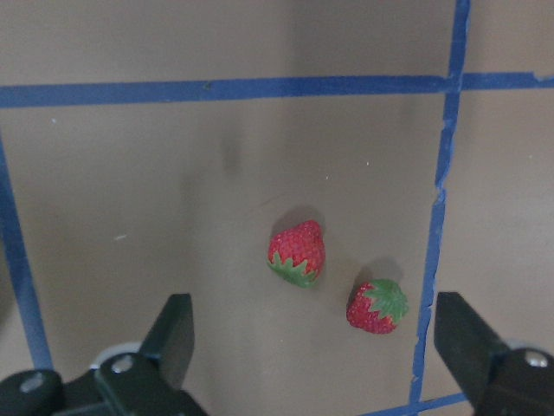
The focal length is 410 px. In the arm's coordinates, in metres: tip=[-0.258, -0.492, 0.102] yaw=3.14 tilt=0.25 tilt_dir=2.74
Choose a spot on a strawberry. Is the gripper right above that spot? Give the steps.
Strawberry: pixel (297, 249)
Where the gripper would land: (281, 245)
Offset right in the picture ≈ 0.007 m
Offset up in the picture ≈ -0.001 m
Picture right, in the arm's axes = (cos(yaw), sin(yaw)) = (cos(3.14), sin(3.14)) = (-1.000, 0.002)
Picture up, in the arm's axes = (-sin(yaw), cos(yaw)) = (-0.002, -1.000)
Move = offset right × picture right + offset up × picture up = 0.007 × (-1.000, 0.002) + (-0.001) × (-0.002, -1.000) = (-0.007, 0.001) m
Target = tip + move = (-0.258, -0.492) + (-0.007, 0.001) = (-0.265, -0.491) m
Distance to move = √((-0.007)² + 0.001²) = 0.007 m
Lined up (within 0.02 m)? 0.007 < 0.02, so yes
